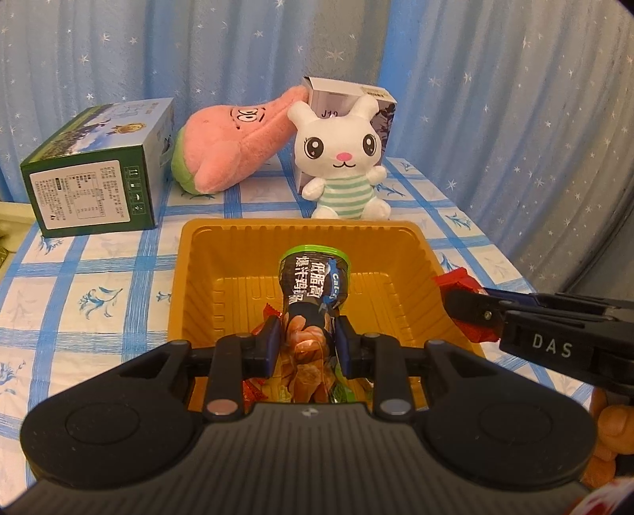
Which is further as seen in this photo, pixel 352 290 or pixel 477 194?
pixel 477 194

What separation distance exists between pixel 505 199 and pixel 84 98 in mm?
1265

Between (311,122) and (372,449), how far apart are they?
1.293 ft

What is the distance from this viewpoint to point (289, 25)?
1.627 ft

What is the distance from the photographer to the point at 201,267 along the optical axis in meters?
0.29

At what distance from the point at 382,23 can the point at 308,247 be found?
567 mm

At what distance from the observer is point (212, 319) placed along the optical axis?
11.42 inches

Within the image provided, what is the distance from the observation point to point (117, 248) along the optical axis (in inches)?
13.24

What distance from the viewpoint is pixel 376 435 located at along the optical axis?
0.167ft

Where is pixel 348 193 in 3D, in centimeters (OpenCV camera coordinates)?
(5.4, -7.8, 39.6)

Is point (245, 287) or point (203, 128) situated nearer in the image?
point (245, 287)

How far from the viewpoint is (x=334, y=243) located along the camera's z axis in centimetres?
33.5

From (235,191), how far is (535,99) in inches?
29.60

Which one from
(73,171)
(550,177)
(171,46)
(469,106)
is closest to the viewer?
(73,171)

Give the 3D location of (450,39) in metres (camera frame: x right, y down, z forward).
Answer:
(0.323, -0.482, 0.491)

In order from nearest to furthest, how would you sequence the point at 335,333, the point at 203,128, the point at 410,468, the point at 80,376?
the point at 410,468
the point at 335,333
the point at 80,376
the point at 203,128

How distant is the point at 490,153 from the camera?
650 mm

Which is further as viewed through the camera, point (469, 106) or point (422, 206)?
point (469, 106)

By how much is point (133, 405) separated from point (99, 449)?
0.053ft

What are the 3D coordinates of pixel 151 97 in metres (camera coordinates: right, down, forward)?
(-0.382, -0.371, 0.575)

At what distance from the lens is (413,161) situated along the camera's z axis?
0.71 m

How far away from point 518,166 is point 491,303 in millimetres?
834

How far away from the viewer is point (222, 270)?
0.32 metres
